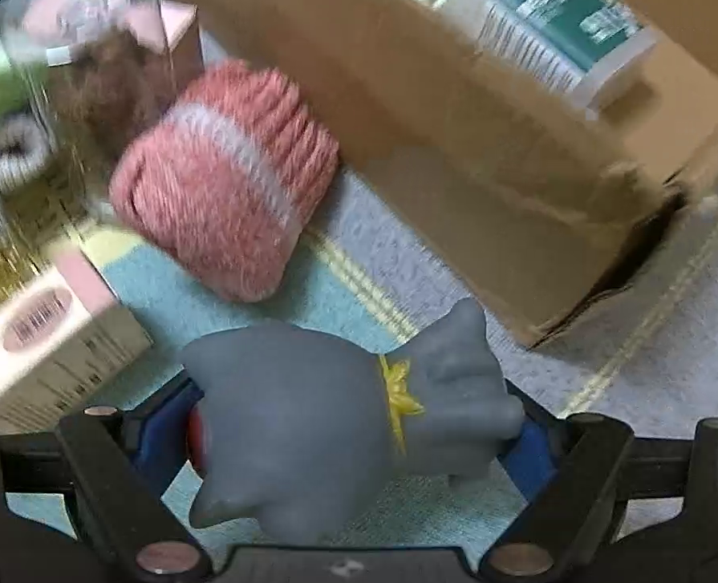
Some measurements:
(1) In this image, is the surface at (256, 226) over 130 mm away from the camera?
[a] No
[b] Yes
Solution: b
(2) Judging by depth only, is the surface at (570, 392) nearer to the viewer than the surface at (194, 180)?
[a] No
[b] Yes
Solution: a
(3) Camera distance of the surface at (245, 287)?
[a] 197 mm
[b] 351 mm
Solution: a
